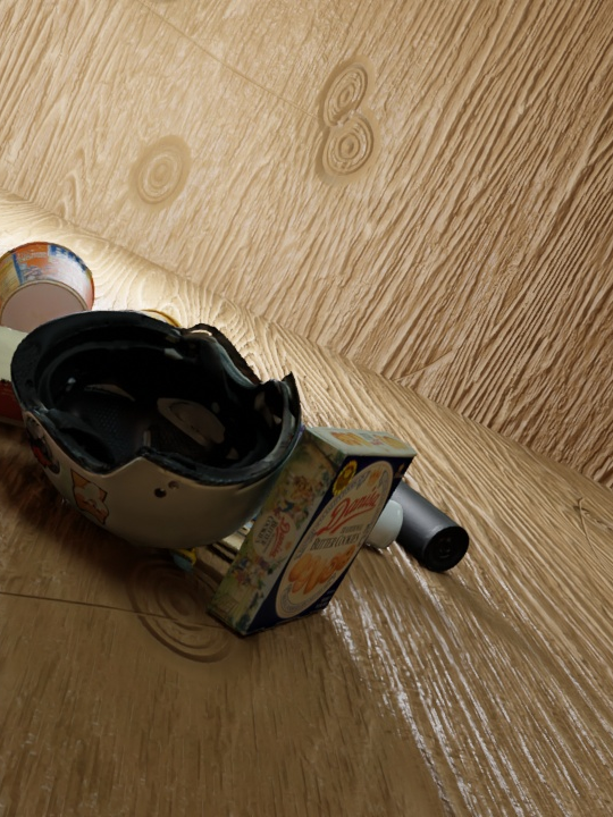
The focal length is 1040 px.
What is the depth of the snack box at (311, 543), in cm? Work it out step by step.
Opposite edges: (366, 430), (248, 635)
Physical span ≈ 20.8 cm
Apparent span = √((366 - 248)² + (635 - 430)²) = 237 px
Depth = focal length × physical span / apparent span = 1040 × 20.8 / 237 = 91.3 cm
